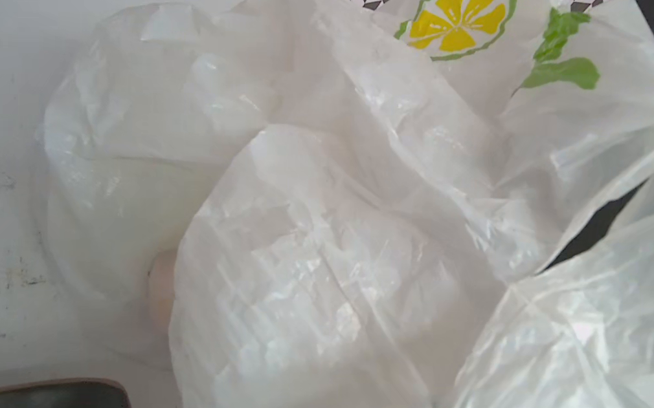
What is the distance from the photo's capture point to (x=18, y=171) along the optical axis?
26.3 centimetres

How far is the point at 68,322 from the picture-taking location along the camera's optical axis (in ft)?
0.762

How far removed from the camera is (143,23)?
19.7 centimetres

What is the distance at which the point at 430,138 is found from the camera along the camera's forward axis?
131mm

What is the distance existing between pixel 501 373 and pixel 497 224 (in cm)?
3.9

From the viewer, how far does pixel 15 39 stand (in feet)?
1.023

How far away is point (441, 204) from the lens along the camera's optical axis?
115 mm

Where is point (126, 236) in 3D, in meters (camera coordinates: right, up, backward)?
(-0.081, -0.013, -0.202)

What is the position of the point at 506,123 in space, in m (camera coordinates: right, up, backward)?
(0.058, 0.024, -0.129)

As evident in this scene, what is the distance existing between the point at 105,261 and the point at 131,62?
0.263ft

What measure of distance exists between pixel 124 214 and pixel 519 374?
0.550 feet

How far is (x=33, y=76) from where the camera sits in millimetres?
303

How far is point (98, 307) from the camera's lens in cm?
22.8

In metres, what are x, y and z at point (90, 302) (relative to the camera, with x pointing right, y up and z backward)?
(-0.105, -0.042, -0.228)

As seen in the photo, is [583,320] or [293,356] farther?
[293,356]

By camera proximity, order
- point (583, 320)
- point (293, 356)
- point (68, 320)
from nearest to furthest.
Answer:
point (583, 320)
point (293, 356)
point (68, 320)

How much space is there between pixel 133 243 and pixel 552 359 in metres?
0.174

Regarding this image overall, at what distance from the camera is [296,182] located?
0.453 feet

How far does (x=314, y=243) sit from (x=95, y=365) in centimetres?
15.3

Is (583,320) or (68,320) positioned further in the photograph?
(68,320)

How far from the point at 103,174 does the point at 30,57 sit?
167mm

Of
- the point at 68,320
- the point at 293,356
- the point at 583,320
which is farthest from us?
the point at 68,320
